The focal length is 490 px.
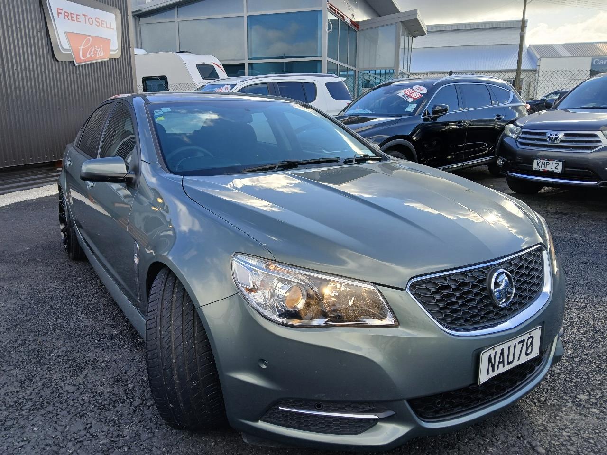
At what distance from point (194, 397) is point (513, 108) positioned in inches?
292

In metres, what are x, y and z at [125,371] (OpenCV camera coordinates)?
(-0.89, 0.72, 2.42)

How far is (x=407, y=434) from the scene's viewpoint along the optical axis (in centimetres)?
156

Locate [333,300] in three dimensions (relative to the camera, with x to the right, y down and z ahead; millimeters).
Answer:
(95, 235, 1559)

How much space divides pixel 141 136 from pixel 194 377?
4.64 feet

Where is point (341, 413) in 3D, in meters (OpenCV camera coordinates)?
(0.12, 0.60, 1.57)

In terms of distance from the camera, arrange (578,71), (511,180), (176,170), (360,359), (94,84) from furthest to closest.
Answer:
(578,71)
(94,84)
(511,180)
(176,170)
(360,359)

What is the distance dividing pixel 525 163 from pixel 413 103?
1729mm

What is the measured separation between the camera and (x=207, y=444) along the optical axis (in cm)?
190

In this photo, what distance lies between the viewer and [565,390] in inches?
87.1

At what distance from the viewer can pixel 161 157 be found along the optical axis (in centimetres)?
243

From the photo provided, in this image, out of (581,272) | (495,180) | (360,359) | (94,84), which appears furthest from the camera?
(94,84)

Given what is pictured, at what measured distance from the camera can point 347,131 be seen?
131 inches

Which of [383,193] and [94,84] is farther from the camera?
[94,84]

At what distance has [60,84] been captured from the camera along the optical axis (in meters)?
8.87

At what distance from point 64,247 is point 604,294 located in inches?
173

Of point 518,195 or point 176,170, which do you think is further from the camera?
point 518,195

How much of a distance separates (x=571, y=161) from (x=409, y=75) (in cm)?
2441

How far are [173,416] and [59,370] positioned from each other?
0.97 metres

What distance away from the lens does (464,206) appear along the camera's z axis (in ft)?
6.94

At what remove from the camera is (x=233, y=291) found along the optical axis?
1611 millimetres

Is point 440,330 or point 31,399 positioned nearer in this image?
point 440,330

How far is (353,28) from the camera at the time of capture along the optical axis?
2161 centimetres
